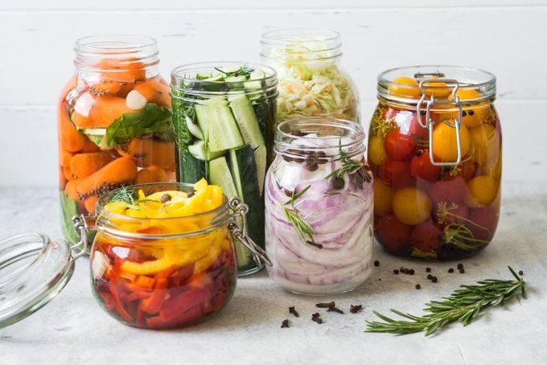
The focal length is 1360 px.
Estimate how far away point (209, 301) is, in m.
0.976
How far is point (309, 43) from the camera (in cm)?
110.1
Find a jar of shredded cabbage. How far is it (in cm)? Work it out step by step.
Location: (310, 74)
Endpoints: (277, 30), (357, 121)
Apparent size = √((357 − 277)² + (121 − 30)²) = 121 px
True size ≈ 9.7 cm
Distance = focal length × true size / apparent size = 1360 × 9.7 / 121 = 109.0 cm
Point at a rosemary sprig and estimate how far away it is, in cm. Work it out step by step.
Location: (453, 308)
Endpoints: (366, 330), (525, 282)
Apparent size = √((525 − 366)² + (330 − 282)²) = 166 px
True size ≈ 12.3 cm
Distance = focal length × true size / apparent size = 1360 × 12.3 / 166 = 100.8 cm
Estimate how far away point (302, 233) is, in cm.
100.4
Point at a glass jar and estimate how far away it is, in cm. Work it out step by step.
Location: (112, 122)
Endpoints: (73, 243), (133, 35)
Apparent size = √((133 − 73)² + (243 − 35)²) = 216 px
True size ≈ 17.0 cm
Distance = focal length × true size / apparent size = 1360 × 17.0 / 216 = 107.0 cm
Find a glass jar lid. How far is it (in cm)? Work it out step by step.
Location: (435, 83)
Endpoints: (378, 84), (495, 83)
Apparent size = √((495 − 378)² + (84 − 83)²) = 117 px
True size ≈ 9.2 cm
Distance = focal length × true size / apparent size = 1360 × 9.2 / 117 = 106.9 cm
